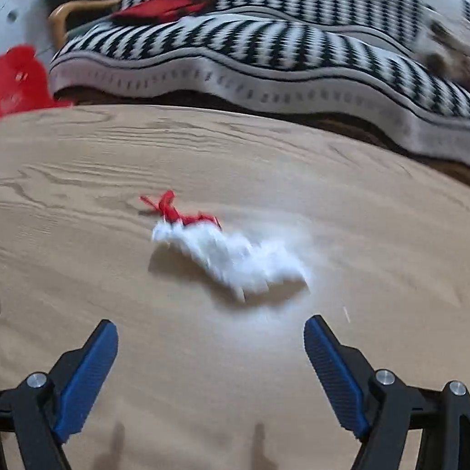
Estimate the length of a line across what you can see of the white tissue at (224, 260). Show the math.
True size ≈ 12.8 cm
Edges: (152, 240), (293, 280)
Size in pixels = sqrt((293 - 152)^2 + (280 - 240)^2) = 147 px
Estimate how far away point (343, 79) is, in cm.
54.0
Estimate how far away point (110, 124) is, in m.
0.38
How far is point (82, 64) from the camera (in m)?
0.69
